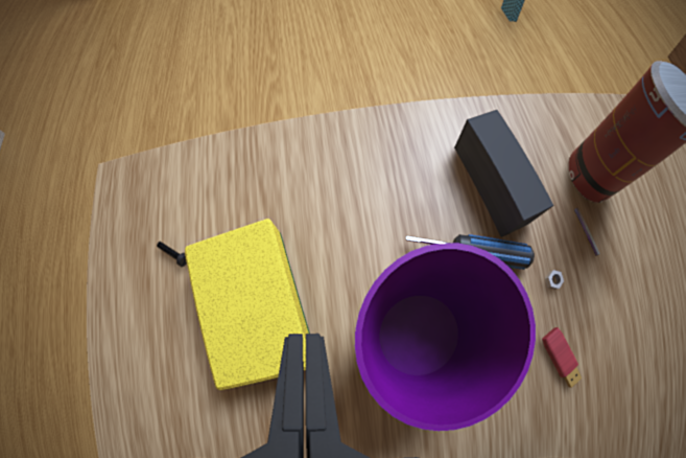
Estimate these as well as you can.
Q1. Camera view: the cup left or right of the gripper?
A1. Right

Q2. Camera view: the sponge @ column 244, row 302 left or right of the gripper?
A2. Left

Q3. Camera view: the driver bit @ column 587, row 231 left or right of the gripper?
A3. Right

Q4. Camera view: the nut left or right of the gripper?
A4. Right

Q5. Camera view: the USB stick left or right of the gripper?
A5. Right

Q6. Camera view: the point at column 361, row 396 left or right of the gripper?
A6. Right

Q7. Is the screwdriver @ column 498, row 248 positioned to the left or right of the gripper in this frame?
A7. Right

